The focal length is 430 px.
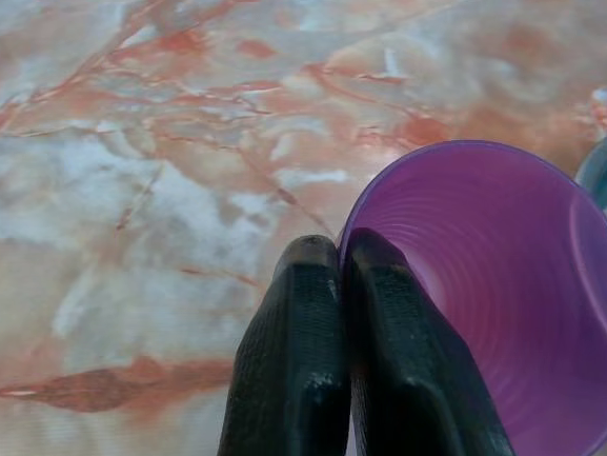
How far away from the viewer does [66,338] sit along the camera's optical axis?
0.17 meters

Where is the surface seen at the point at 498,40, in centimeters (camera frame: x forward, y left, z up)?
(28.9, -13.4, 12.9)

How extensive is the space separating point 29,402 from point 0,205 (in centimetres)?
10.1

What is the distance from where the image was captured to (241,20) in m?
0.30

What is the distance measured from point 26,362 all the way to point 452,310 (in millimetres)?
163

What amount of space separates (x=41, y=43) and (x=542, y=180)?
1.015 ft

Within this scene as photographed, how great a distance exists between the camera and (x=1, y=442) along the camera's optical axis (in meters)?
0.15

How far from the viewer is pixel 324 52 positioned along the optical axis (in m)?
0.28

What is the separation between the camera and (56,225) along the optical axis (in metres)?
0.20

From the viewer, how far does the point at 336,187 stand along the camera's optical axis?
0.21 m

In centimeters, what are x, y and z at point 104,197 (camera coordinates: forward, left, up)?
(20.9, 9.8, 1.5)

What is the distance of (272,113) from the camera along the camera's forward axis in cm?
24.4

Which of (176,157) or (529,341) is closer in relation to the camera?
(529,341)

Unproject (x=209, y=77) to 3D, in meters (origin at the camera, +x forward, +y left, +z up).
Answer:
(0.261, 0.058, 0.093)

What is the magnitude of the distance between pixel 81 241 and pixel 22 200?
43mm

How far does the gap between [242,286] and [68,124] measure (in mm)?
145

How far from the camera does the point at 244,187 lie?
21.3 centimetres

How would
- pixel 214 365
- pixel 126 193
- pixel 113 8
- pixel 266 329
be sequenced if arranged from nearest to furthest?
1. pixel 266 329
2. pixel 214 365
3. pixel 126 193
4. pixel 113 8

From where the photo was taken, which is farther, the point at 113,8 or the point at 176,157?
the point at 113,8

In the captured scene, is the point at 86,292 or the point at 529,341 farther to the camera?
the point at 86,292

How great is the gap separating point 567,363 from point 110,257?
0.576ft

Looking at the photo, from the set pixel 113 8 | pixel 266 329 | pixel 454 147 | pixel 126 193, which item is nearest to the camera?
pixel 266 329

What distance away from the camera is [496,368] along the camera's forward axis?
0.12m
